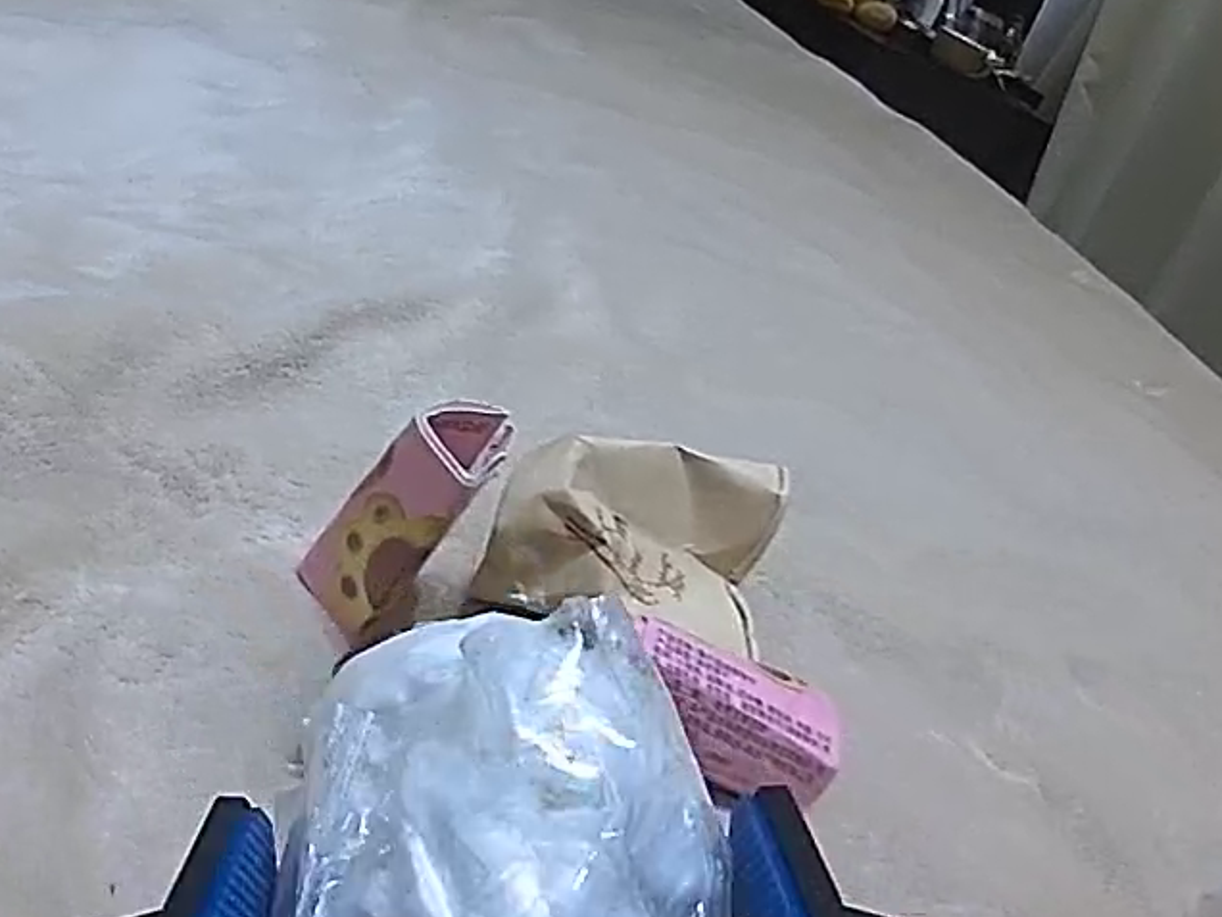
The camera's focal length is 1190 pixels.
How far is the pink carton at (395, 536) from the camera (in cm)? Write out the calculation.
Actual size ≈ 6.7 cm
Edge pixels: (334, 618), (491, 409)
Size in the image = sqrt((491 - 334)^2 + (618 - 409)^2) = 261 px
Distance = focal length * actual size / size in the image = 1190 * 6.7 / 261 = 30.5 cm
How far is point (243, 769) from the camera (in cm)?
25.5
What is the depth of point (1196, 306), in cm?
169.9
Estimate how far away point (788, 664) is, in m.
0.355
